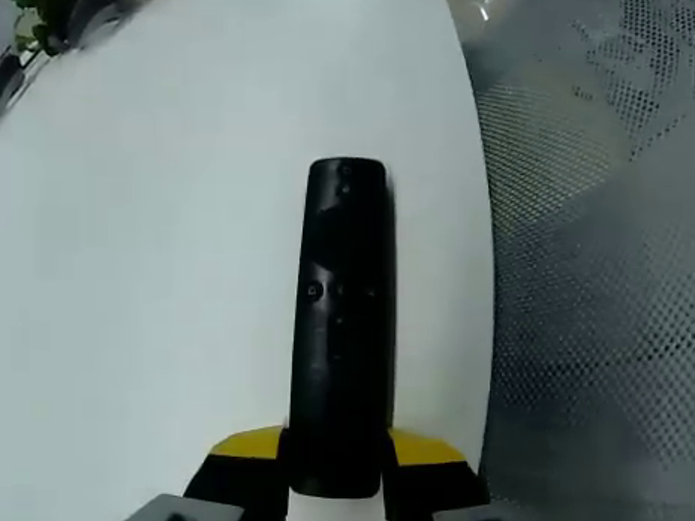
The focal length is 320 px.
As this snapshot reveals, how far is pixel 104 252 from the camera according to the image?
0.151m

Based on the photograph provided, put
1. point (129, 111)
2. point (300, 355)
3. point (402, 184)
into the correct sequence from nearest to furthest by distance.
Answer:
1. point (300, 355)
2. point (402, 184)
3. point (129, 111)

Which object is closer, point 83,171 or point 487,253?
point 487,253

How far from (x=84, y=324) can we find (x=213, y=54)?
0.747 feet

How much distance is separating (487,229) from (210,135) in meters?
0.171

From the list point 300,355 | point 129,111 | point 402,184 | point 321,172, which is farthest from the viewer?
point 129,111

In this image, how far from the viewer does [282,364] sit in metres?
0.132

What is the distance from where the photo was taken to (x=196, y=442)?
11.9 cm

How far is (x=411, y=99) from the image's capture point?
181 millimetres

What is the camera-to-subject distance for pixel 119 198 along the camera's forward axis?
16.3cm

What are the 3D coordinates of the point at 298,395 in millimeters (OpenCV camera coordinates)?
(-18, 49, 107)

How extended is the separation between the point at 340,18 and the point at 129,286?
0.879 feet

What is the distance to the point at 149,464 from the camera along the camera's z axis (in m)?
0.113

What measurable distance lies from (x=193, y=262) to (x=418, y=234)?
0.113 m

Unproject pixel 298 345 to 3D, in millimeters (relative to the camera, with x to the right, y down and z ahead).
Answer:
(-18, 31, 114)

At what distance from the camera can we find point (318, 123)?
175 millimetres

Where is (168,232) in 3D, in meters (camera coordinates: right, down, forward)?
(-0.098, -0.016, 0.154)

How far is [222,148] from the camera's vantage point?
17.1 centimetres

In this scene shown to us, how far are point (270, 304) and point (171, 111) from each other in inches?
6.50

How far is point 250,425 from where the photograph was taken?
0.122m

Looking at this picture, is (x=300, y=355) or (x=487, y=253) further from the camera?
(x=487, y=253)

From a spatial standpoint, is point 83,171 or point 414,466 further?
point 83,171

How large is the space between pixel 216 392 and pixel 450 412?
0.105 metres
